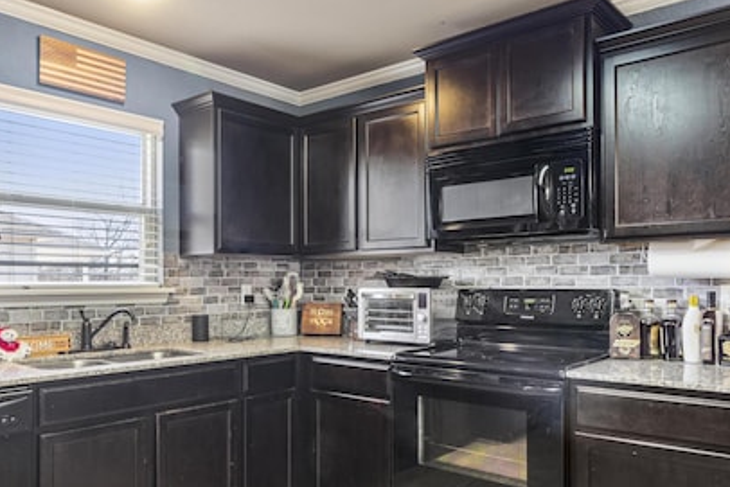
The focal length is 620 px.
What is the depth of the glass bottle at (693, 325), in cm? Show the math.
Edge pixels: (693, 294), (692, 364)
True size: about 29.9 cm
Size in pixels = sqrt((693 - 692)^2 + (364 - 294)^2) = 70 px
Distance = focal length * true size / size in pixels = 620 * 29.9 / 70 = 264.8 cm
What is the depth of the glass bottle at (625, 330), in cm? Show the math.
Edge pixels: (624, 294), (626, 358)
True size: about 28.9 cm
Size in pixels = sqrt((626 - 624)^2 + (358 - 294)^2) = 64 px
Distance = focal length * true size / size in pixels = 620 * 28.9 / 64 = 280.0 cm
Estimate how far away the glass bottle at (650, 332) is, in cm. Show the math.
Edge pixels: (650, 299), (652, 359)
True size: about 26.9 cm
Size in pixels = sqrt((652 - 650)^2 + (359 - 299)^2) = 60 px
Distance = focal length * true size / size in pixels = 620 * 26.9 / 60 = 278.0 cm
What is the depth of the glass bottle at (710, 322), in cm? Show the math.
Edge pixels: (711, 290), (708, 363)
True size: about 31.5 cm
Size in pixels = sqrt((711 - 708)^2 + (363 - 290)^2) = 73 px
Distance = focal length * true size / size in pixels = 620 * 31.5 / 73 = 267.5 cm
